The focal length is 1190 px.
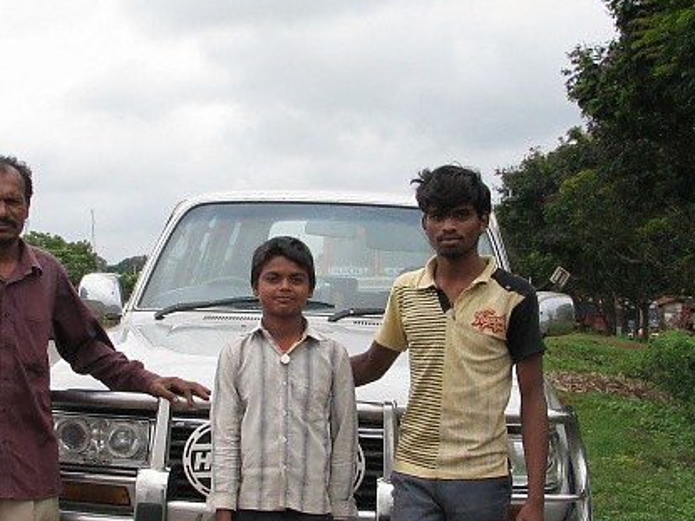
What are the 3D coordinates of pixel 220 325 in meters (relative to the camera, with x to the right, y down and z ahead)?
(-0.51, 0.26, 4.70)

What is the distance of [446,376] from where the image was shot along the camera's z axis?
3446mm

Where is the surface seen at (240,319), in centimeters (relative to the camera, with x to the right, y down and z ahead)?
(-43, 24, 475)

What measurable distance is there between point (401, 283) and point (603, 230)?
101ft

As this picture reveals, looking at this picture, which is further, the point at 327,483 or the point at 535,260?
the point at 535,260

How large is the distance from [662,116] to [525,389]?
40.2ft

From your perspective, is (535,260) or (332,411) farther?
(535,260)

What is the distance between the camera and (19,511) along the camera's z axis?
3.49 metres

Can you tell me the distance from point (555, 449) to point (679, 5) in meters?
8.32

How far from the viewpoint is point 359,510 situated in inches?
140

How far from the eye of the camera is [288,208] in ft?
17.8

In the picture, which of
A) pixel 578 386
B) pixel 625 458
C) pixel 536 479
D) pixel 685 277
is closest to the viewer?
pixel 536 479

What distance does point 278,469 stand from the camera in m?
3.35

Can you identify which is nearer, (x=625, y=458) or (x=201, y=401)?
(x=201, y=401)

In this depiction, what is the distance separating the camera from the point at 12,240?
12.0 ft

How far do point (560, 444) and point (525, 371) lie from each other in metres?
0.42

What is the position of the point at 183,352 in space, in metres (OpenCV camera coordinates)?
(-0.59, 0.33, 4.23)

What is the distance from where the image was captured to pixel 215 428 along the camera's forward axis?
3402 mm

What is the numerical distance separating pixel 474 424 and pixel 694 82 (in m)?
8.14

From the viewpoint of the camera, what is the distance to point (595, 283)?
4985cm

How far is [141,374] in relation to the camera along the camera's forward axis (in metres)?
3.73

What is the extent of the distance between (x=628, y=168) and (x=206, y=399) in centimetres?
1605

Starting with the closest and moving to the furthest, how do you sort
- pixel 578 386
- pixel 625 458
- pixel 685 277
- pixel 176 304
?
pixel 176 304
pixel 625 458
pixel 578 386
pixel 685 277
